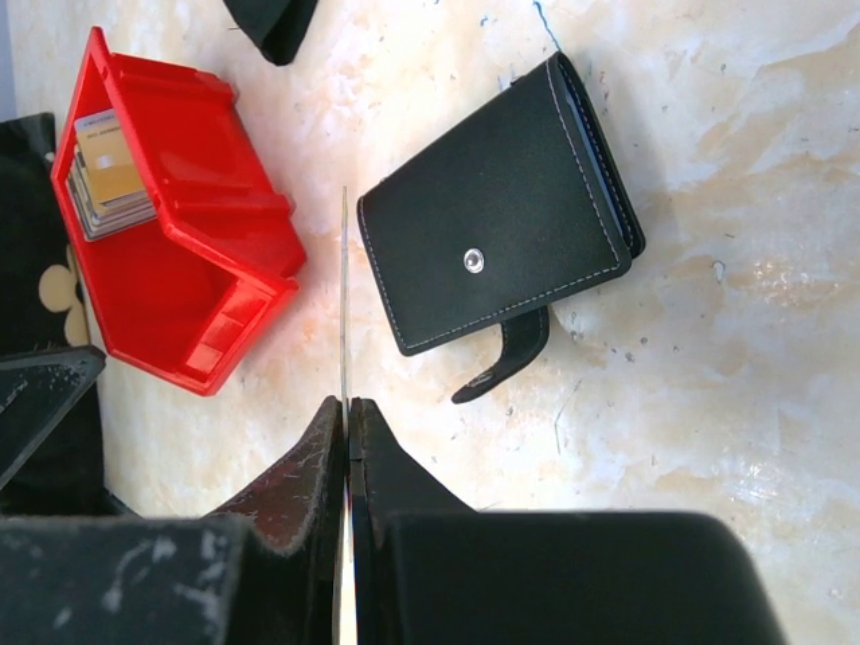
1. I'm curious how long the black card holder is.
10.7 cm
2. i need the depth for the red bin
38.7 cm
